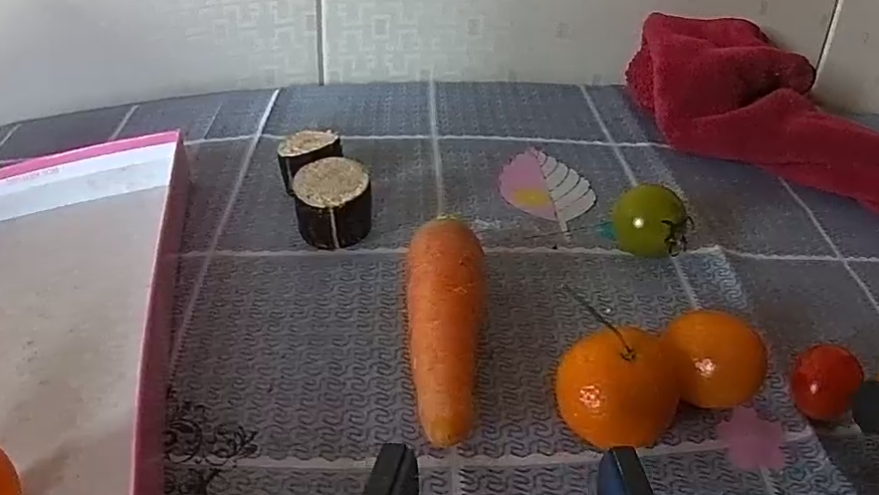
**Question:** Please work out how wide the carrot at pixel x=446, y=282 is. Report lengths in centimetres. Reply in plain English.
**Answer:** For the carrot at pixel x=446, y=282, the width is 2.3 centimetres.

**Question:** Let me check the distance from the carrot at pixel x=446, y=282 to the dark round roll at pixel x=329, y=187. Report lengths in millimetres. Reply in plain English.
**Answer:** Taking depth into account, the carrot at pixel x=446, y=282 and the dark round roll at pixel x=329, y=187 are 77 millimetres apart.

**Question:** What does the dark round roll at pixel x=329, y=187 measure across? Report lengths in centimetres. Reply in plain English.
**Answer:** The dark round roll at pixel x=329, y=187 is approximately 3.2 centimetres in width.

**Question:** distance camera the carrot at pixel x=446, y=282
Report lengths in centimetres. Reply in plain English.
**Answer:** The carrot at pixel x=446, y=282 appears at a camera distance of 21.0 centimetres.

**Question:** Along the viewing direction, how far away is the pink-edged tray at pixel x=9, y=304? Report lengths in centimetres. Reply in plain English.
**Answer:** The distance between the lens and the pink-edged tray at pixel x=9, y=304 is 20.8 centimetres.

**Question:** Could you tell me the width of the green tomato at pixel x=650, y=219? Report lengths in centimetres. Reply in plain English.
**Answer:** In reality, the green tomato at pixel x=650, y=219 is 3.4 centimetres wide.

